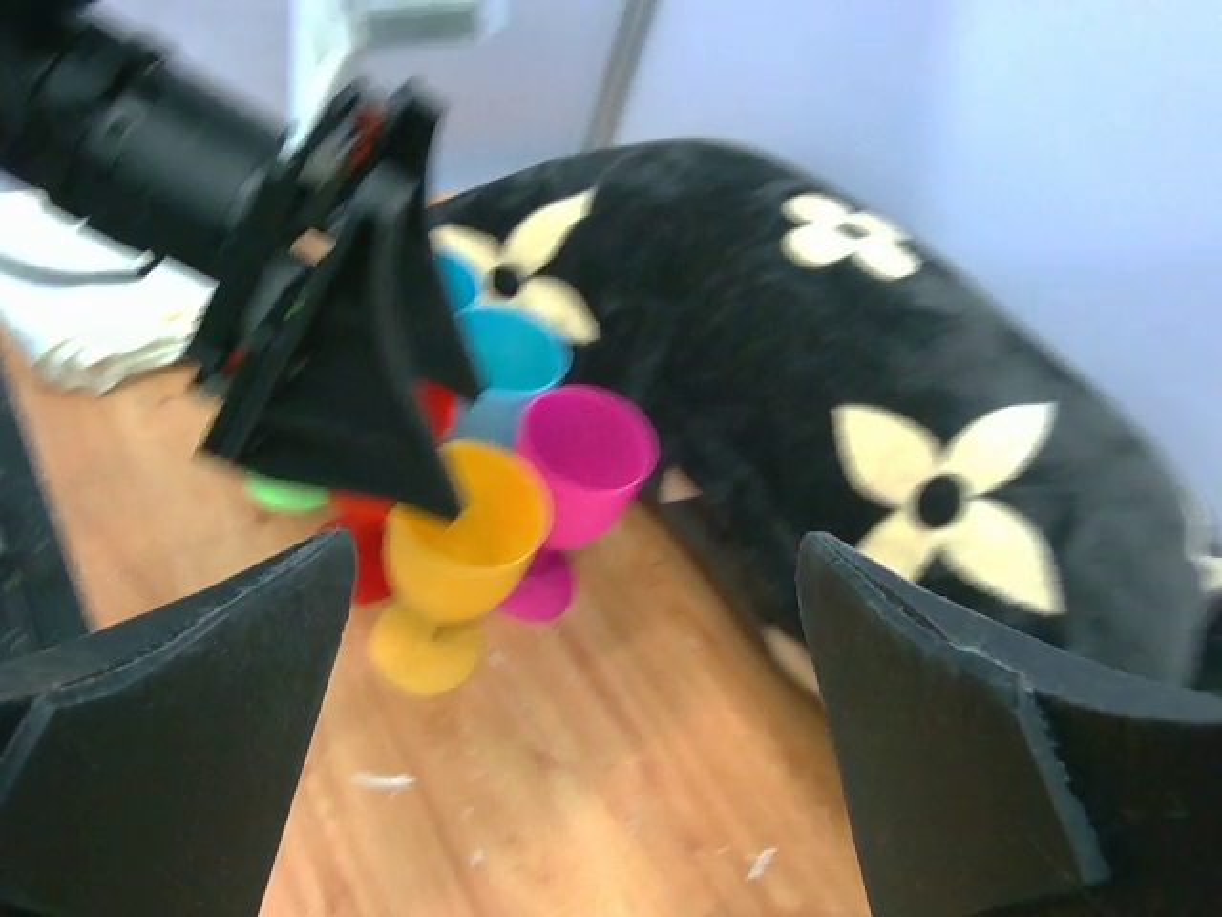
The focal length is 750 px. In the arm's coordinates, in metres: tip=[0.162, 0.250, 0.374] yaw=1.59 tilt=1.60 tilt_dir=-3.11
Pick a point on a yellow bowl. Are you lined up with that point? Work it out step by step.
Yellow bowl: pixel (451, 572)
Spot straight below the gripper: (395, 914)
Error right in the image ≈ -0.011 m (measured parallel to the ground, though from here the point appears right of the landing spot)
Error up in the image ≈ 0.121 m
Image right, in the arm's axes = (cos(yaw), sin(yaw)) = (cos(1.59), sin(1.59)) = (-0.019, 1.000)
Image up, in the arm's axes = (-sin(yaw), cos(yaw)) = (-1.000, -0.019)
Move = error right × image right + error up × image up = -0.011 × (-0.019, 1.000) + 0.121 × (-1.000, -0.019) = (-0.121, -0.013) m
Goal = tip + move = (0.162, 0.250) + (-0.121, -0.013) = (0.041, 0.237) m
Length of the move = √((-0.121)² + (-0.013)²) = 0.122 m
Lined up (within 0.02 m)? 0.122 ≥ 0.02, so no
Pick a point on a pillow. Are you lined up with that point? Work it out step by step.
Pillow: pixel (825, 377)
Spot straight below the gripper: (395, 914)
Error right in the image ≈ 0.201 m
Error up in the image ≈ 0.276 m
Image right, in the arm's axes = (cos(yaw), sin(yaw)) = (cos(1.59), sin(1.59)) = (-0.019, 1.000)
Image up, in the arm's axes = (-sin(yaw), cos(yaw)) = (-1.000, -0.019)
Move = error right × image right + error up × image up = 0.201 × (-0.019, 1.000) + 0.276 × (-1.000, -0.019) = (-0.280, 0.196) m
Goal = tip + move = (0.162, 0.250) + (-0.280, 0.196) = (-0.118, 0.446) m
Length of the move = √((-0.280)² + 0.196²) = 0.342 m
Lined up (within 0.02 m)? 0.342 ≥ 0.02, so no
